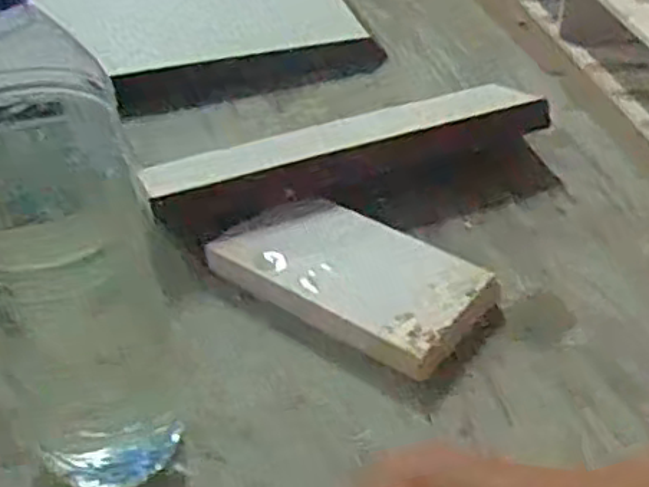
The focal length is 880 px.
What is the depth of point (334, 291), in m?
0.449
